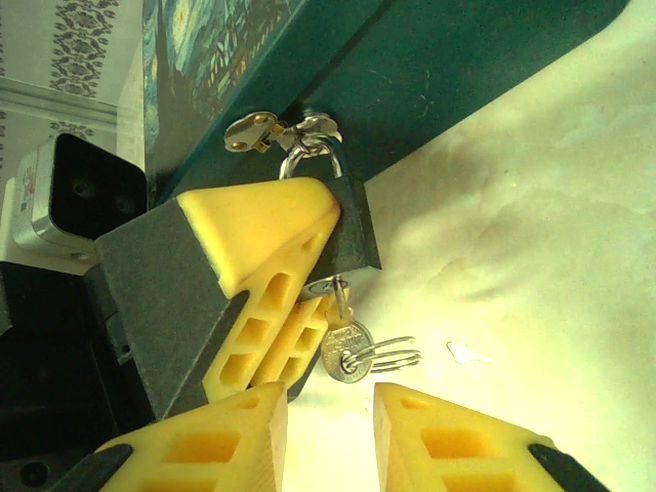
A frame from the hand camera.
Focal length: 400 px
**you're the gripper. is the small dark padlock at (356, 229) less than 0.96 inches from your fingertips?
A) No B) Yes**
A

